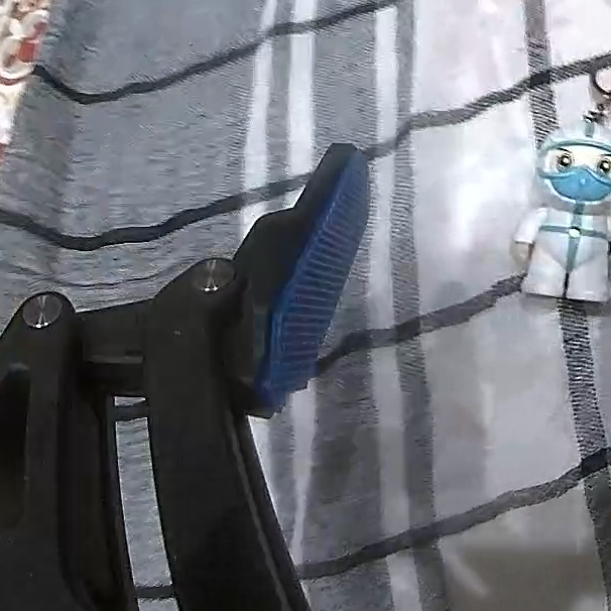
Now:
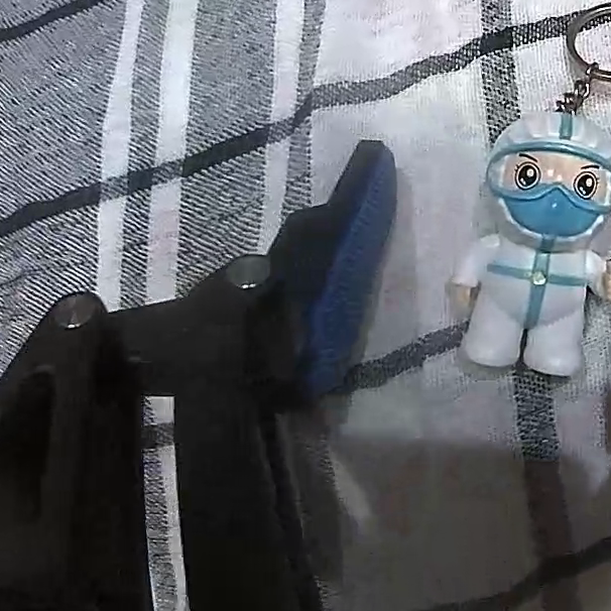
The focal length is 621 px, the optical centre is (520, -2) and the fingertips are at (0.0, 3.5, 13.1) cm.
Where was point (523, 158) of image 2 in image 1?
[560, 151]
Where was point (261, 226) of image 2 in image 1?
[375, 216]
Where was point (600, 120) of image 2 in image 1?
out of view
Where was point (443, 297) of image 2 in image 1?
[507, 256]
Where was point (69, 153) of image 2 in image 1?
[214, 173]
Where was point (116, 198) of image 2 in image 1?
[257, 203]
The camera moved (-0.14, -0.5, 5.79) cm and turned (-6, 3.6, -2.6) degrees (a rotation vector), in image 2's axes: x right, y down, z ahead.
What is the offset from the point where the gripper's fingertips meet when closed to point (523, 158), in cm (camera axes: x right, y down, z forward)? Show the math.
Same point in image 1: (560, 151)
Lens distortion: small
Without the rotation = (560, 151) rotated by (6, -3.6, 2.6) degrees = (515, 84)
Parallax in y = 84 - 158 = -74 px
Pixels from centre = 84 - (-2) = 86 px
Depth = (focal length * move down - pixels from centre * move ahead) / parallax = (621 * (-0.5) - 86 * 5.79) / (-74) = (-310.5 - 497.94) / (-74) = -808.44 / (-74) = 10.9 cm
Right of the camera = (x - centre x) * depth / focal length = (523 - 520) * 10.9 / 621 = 0.1 cm
Down from the camera = (y - centre y) * depth / focal length = (158 - (-2)) * 10.9 / 621 = 2.8 cm
Offset = (right, down, depth) - fingertips = (0.1, 2.8, 10.9) - (0.0, 3.5, 13.1) = (0.1, -0.7, -2.2) cm
Between the fingers? maybe
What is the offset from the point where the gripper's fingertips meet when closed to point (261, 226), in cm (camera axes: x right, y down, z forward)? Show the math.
Same point in image 1: (375, 216)
Lens distortion: too large to triangulate
Depth by eye: about 11.9 cm
Right of the camera: about -5.6 cm
Down from the camera: about 4.9 cm
Offset = (right, down, depth) - fingertips = (-5.6, 4.9, 11.9) - (0.0, 3.5, 13.1) = (-5.6, 1.4, -1.2) cm
Between the fingers? no
